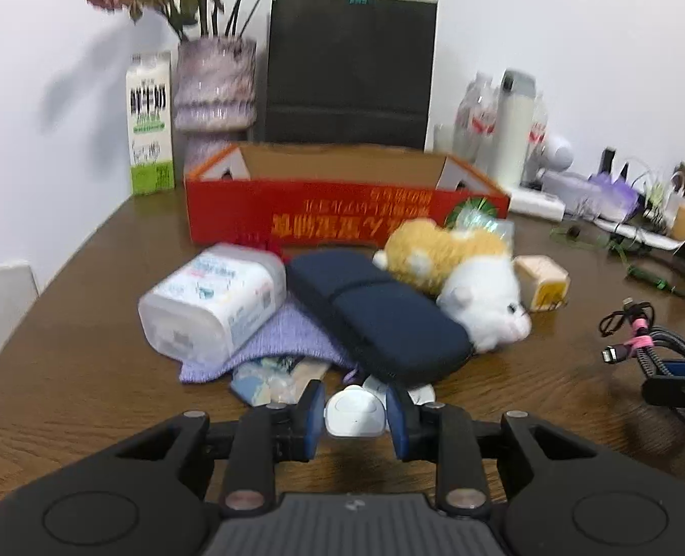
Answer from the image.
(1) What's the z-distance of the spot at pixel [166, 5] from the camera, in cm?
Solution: 40.0 cm
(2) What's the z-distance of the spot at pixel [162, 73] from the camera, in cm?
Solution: 47.7 cm
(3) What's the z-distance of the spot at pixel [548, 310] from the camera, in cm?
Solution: 30.0 cm
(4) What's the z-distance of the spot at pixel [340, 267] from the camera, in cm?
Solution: 26.1 cm
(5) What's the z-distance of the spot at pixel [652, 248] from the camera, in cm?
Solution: 48.4 cm
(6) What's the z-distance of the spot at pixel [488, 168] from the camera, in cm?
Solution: 62.3 cm
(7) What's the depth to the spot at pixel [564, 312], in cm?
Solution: 29.8 cm
